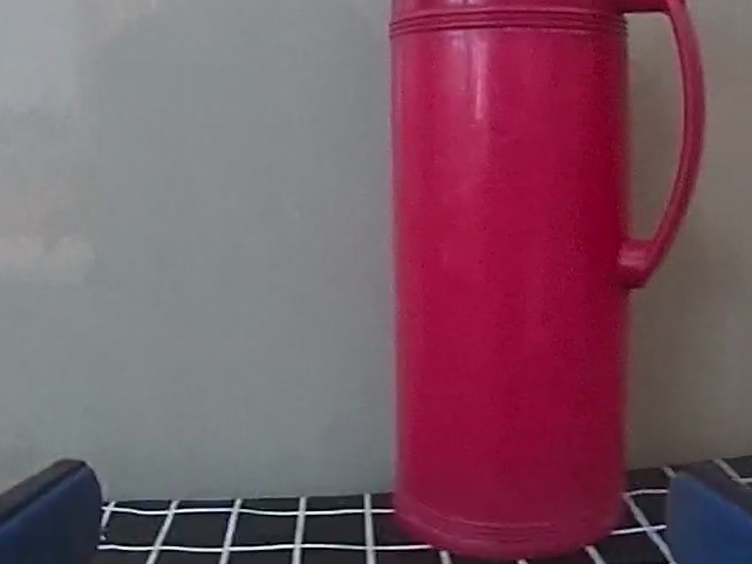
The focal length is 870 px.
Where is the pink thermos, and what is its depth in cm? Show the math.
Position in the image: (514, 196)
Edges: (392, 191), (695, 188)
Span in pixels = sqrt((695 - 392)^2 + (191 - 188)^2) = 303 px
Actual span ≈ 15.9 cm
Depth = focal length * actual span / span in pixels = 870 * 15.9 / 303 = 45.7 cm
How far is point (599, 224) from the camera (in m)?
0.434
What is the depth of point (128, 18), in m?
0.514
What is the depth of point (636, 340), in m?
0.561
